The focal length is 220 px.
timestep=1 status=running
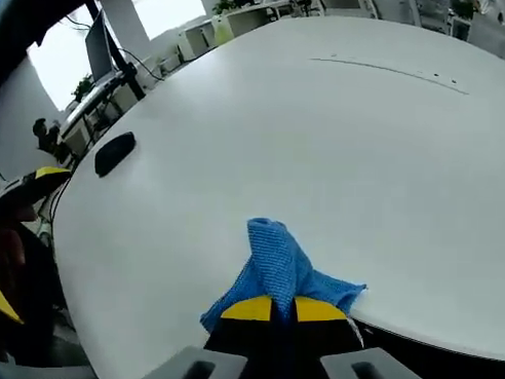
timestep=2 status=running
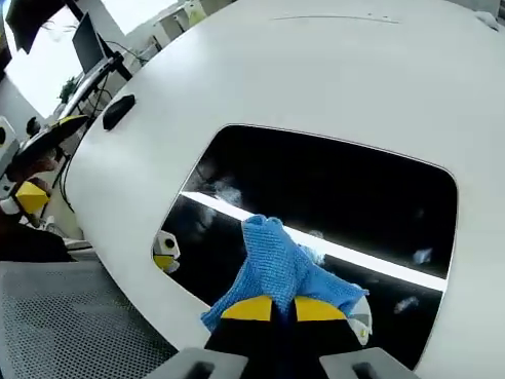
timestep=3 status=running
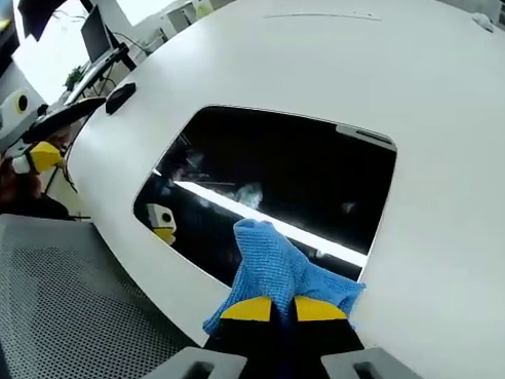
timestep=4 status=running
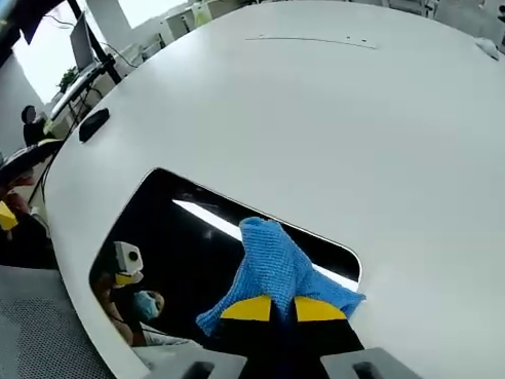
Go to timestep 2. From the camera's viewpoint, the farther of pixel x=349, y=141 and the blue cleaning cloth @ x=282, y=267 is pixel x=349, y=141.
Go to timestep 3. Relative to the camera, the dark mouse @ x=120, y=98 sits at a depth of 43.2 centimetres.
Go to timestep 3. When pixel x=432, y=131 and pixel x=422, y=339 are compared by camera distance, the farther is pixel x=432, y=131.
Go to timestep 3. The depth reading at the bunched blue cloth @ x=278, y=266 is 9.9 centimetres.
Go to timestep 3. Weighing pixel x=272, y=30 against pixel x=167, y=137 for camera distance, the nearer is pixel x=167, y=137.
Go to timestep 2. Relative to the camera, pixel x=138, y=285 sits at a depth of 17.7 centimetres.
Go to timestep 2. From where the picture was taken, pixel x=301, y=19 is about 34.8 centimetres away.
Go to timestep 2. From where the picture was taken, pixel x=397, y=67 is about 19.1 centimetres away.
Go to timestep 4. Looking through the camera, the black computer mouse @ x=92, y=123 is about 39.3 centimetres away.
